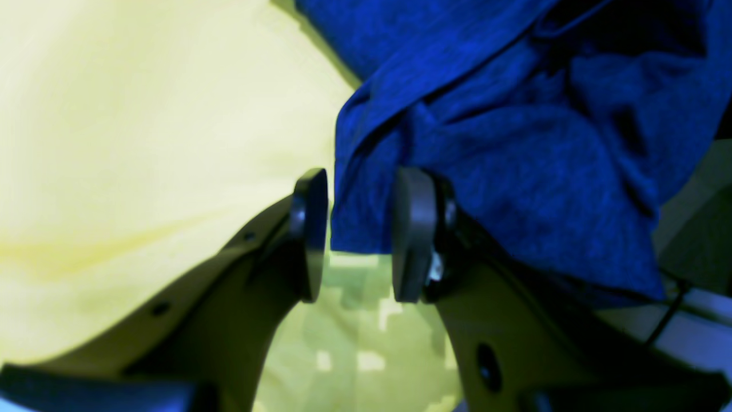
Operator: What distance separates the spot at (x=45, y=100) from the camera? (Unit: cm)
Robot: Roughly 13.0 cm.
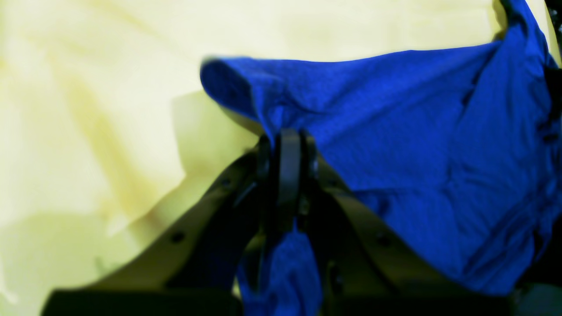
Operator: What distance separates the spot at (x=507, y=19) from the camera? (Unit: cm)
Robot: Roughly 33.6 cm.
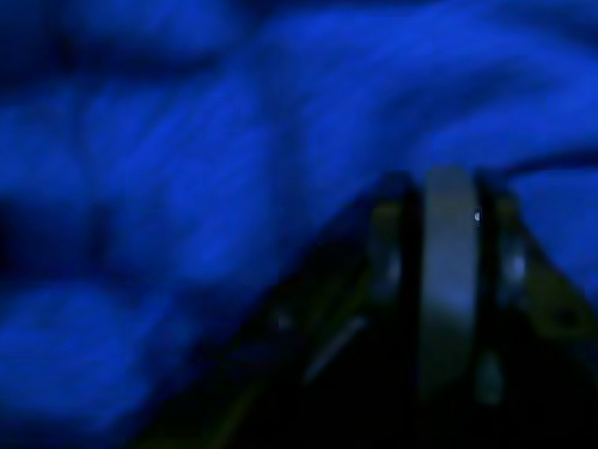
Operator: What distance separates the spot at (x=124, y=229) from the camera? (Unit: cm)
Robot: Roughly 11.8 cm.
